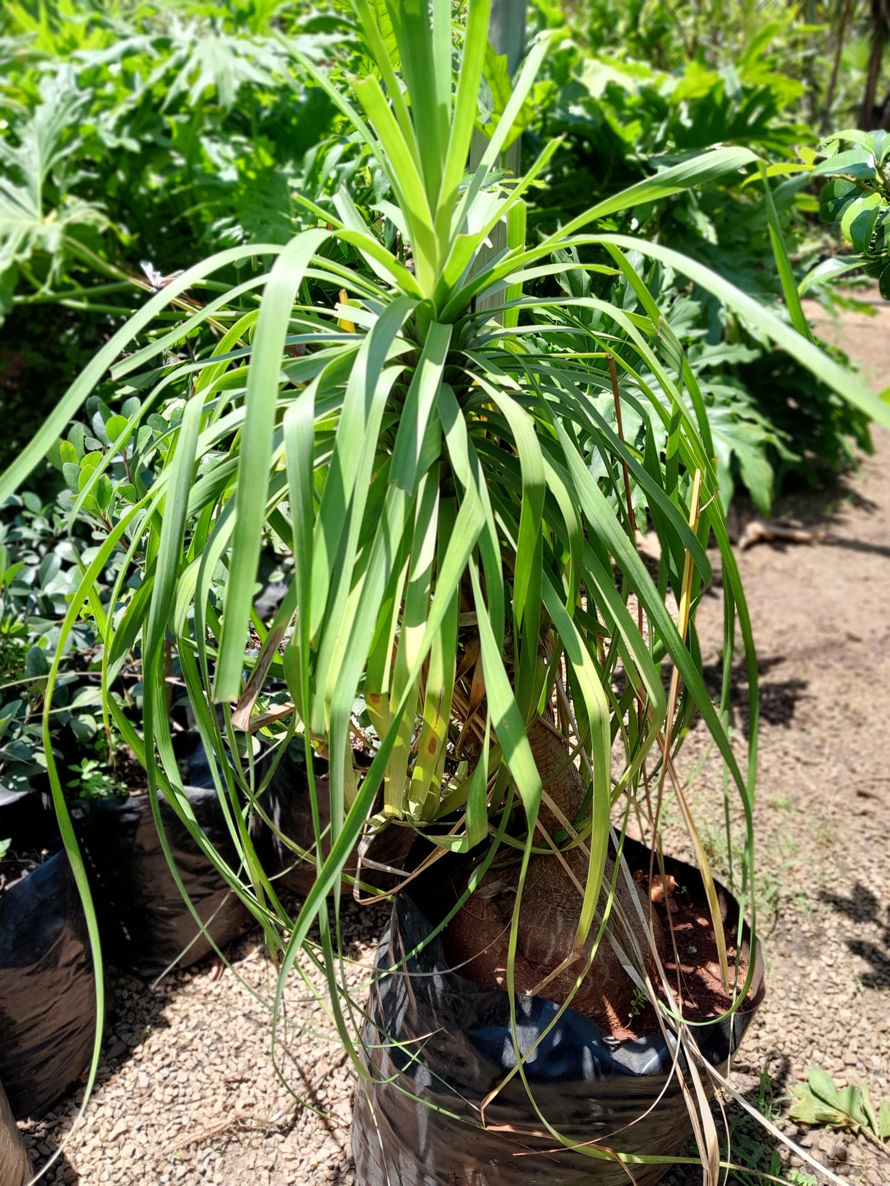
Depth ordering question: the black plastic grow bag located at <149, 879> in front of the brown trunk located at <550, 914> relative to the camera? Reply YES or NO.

NO

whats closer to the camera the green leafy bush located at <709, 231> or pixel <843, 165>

pixel <843, 165>

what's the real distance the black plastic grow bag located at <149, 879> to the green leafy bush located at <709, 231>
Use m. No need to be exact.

about 1.33 meters

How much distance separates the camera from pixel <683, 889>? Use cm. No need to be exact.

about 125 centimeters

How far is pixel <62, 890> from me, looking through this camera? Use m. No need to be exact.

about 1.32 meters

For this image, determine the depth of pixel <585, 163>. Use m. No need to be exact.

about 2.11 meters

